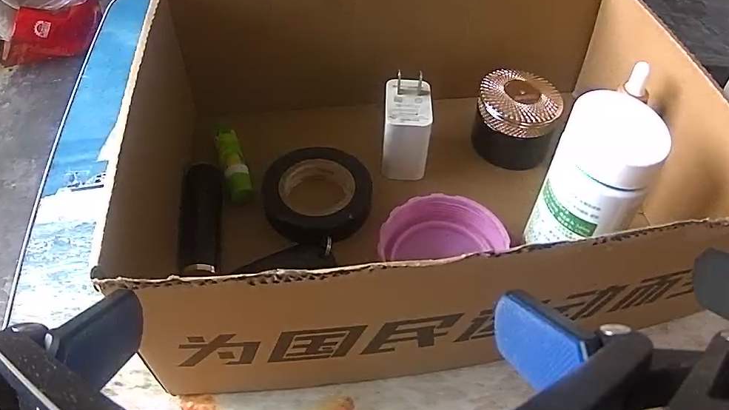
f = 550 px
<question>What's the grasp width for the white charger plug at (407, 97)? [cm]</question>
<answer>2.8 centimeters</answer>
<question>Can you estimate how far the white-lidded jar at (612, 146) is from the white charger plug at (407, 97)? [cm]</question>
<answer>14.1 centimeters</answer>
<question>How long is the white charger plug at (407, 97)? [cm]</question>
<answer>6.4 centimeters</answer>
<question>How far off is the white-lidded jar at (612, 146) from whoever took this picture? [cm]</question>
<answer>21.7 centimeters</answer>
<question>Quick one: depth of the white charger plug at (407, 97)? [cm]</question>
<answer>33.2 centimeters</answer>
